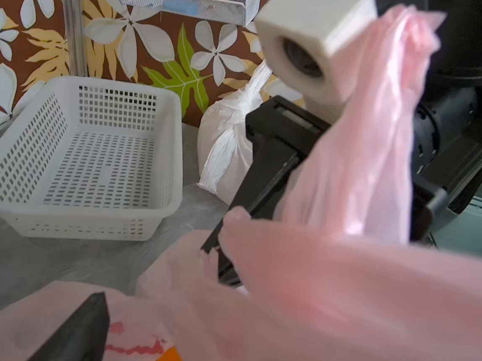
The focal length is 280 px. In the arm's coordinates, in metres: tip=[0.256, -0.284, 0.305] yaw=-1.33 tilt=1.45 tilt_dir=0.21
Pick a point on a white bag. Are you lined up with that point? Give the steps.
White bag: at (224, 147)
Going straight down, the gripper lands: below the picture
Gap right in the picture ≈ 0.051 m
Gap up in the picture ≈ 0.345 m
Picture right, in the arm's axes = (cos(yaw), sin(yaw)) = (cos(-1.33), sin(-1.33)) = (0.238, -0.971)
Picture up, in the arm's axes = (-sin(yaw), cos(yaw)) = (0.971, 0.238)
Move = gap right * picture right + gap up * picture up = 0.051 * (0.238, -0.971) + 0.345 * (0.971, 0.238) = (0.347, 0.033) m
Goal = tip + move = (0.256, -0.284) + (0.347, 0.033) = (0.603, -0.251) m
Distance to move = sqrt(0.347^2 + 0.033^2) = 0.349 m
Lined up (within 0.02 m)? 0.349 >= 0.02, so no
